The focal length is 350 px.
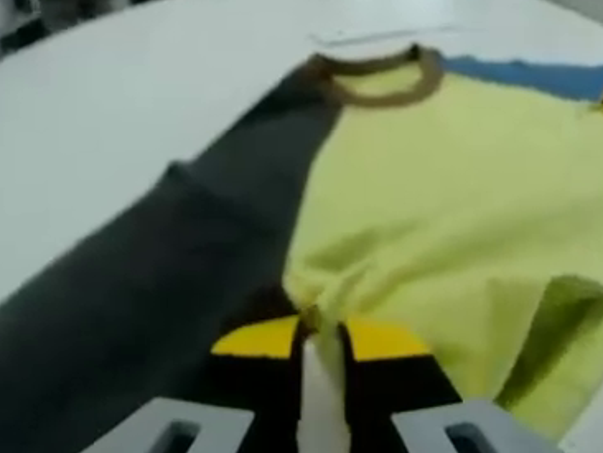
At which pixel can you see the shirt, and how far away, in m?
(470, 216), 0.158 m

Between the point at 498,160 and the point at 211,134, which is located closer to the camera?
the point at 498,160

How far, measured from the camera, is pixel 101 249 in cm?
17.2

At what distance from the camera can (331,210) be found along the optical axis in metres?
0.176

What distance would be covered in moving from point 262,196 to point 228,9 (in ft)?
1.629

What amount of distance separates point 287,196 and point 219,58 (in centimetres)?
25.0

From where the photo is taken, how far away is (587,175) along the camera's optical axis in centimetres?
17.5

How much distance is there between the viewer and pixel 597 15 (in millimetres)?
2517

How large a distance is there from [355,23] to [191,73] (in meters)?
0.234

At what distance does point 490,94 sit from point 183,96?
0.276m

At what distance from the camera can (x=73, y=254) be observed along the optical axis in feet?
0.560

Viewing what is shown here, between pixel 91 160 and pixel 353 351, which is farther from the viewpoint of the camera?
pixel 91 160

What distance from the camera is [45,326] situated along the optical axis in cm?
13.8

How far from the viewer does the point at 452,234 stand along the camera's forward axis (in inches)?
5.79

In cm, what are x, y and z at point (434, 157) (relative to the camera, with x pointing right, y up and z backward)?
(8.2, 4.1, -20.4)

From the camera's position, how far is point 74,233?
7.29 inches

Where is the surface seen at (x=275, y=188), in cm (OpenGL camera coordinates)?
(-1.4, 2.0, -19.0)

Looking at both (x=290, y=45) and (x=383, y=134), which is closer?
(x=383, y=134)
